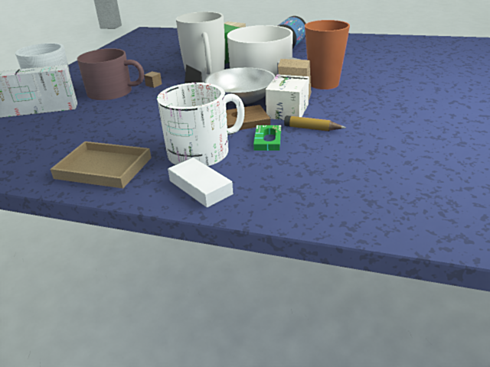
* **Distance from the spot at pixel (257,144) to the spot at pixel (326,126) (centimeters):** 12.0 cm
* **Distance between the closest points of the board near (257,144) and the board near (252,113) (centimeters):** 1.4 cm
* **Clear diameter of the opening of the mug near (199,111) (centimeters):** 8.4 cm
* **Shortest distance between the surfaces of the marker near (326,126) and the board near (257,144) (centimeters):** 1.4 cm
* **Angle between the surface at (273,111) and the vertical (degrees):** 0°
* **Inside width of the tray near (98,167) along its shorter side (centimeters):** 7.8 cm
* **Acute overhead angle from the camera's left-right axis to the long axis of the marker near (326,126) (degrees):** 21°
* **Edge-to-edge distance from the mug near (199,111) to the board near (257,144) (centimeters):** 2.6 cm
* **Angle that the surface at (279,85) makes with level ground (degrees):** 0°
